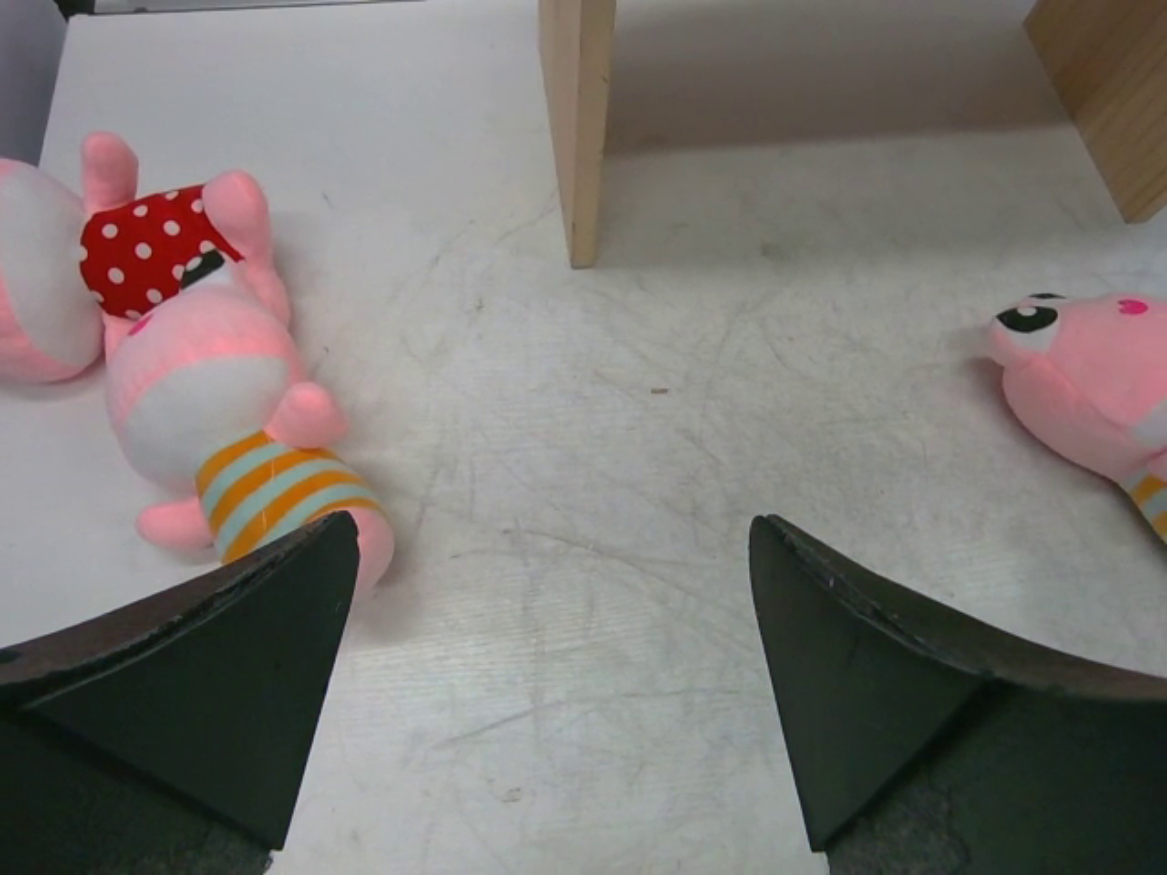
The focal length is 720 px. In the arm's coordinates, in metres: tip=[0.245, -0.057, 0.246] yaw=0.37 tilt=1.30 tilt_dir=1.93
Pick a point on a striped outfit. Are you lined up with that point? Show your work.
Striped outfit: at (261, 487)
Going straight down, the gripper lands at: (555, 665)
Gap right in the picture ≈ -0.134 m
Gap up in the picture ≈ 0.065 m
Picture right, in the arm's axes = (cos(yaw), sin(yaw)) = (cos(0.37), sin(0.37)) = (0.932, 0.362)
Picture up, in the arm's axes = (-sin(yaw), cos(yaw)) = (-0.362, 0.932)
Move = gap right · picture right + gap up · picture up = -0.134 · (0.932, 0.362) + 0.065 · (-0.362, 0.932) = (-0.148, 0.012) m
New position = tip + move = (0.245, -0.057) + (-0.148, 0.012) = (0.097, -0.045) m
Length of the move = √((-0.148)² + 0.012²) = 0.148 m
Lined up (within 0.02 m)? 0.148 ≥ 0.02, so no
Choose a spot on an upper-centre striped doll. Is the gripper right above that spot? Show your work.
Upper-centre striped doll: at (221, 420)
Going straight down, the gripper lands at: (555, 665)
Gap right in the picture ≈ -0.154 m
Gap up in the picture ≈ 0.094 m
Picture right, in the arm's axes = (cos(yaw), sin(yaw)) = (cos(0.37), sin(0.37)) = (0.932, 0.362)
Picture up, in the arm's axes = (-sin(yaw), cos(yaw)) = (-0.362, 0.932)
Move = gap right · picture right + gap up · picture up = -0.154 · (0.932, 0.362) + 0.094 · (-0.362, 0.932) = (-0.178, 0.032) m
New position = tip + move = (0.245, -0.057) + (-0.178, 0.032) = (0.067, -0.025) m
Length of the move = √((-0.178)² + 0.032²) = 0.181 m
Lined up (within 0.02 m)? 0.181 ≥ 0.02, so no
